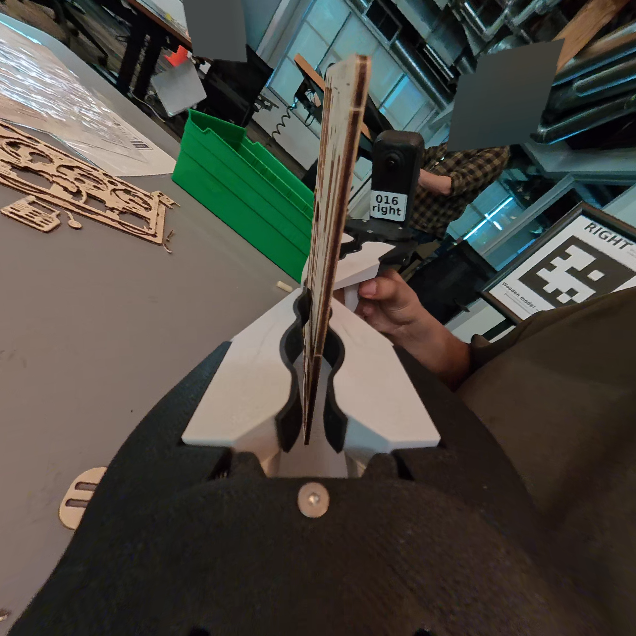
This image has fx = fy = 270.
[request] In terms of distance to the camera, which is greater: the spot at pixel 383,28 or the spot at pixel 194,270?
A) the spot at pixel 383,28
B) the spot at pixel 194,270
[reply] A
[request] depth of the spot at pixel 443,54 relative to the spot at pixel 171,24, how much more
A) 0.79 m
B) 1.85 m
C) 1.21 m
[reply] B
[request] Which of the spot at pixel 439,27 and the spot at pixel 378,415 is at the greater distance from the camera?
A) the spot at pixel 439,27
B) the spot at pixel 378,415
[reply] A
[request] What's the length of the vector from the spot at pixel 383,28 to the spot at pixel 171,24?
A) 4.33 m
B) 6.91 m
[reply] A
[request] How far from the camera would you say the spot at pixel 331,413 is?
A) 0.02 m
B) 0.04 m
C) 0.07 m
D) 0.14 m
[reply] C
